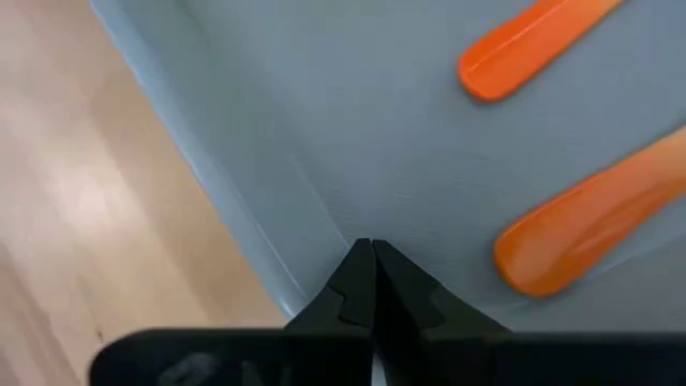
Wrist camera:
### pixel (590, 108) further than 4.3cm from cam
yep

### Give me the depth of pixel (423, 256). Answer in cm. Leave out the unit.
10.6

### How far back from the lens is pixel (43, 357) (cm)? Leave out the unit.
18.3

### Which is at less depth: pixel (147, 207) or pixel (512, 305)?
pixel (512, 305)

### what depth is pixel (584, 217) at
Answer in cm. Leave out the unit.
9.0

